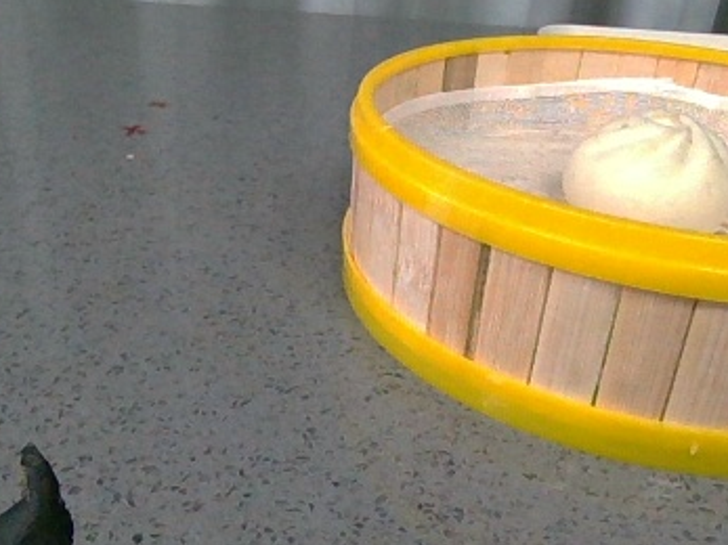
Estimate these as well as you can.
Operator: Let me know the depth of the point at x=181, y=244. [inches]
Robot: 13.0
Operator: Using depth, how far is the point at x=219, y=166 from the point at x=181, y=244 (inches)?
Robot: 3.4
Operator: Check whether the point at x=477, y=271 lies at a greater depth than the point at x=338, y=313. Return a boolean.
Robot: False
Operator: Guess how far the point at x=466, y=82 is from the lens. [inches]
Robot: 14.6
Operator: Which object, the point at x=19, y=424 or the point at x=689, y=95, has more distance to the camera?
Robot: point at x=689, y=95
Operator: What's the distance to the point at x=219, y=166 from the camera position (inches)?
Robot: 16.1
